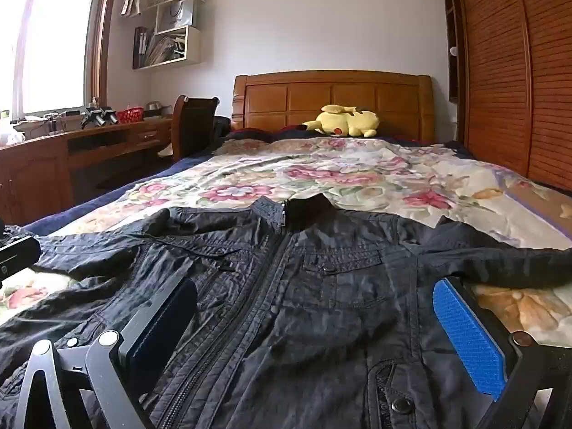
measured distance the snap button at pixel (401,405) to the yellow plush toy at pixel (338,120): 1.65m
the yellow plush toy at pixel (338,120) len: 0.37m
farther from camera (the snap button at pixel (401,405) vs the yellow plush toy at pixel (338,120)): the yellow plush toy
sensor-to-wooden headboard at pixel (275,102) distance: 1.87m
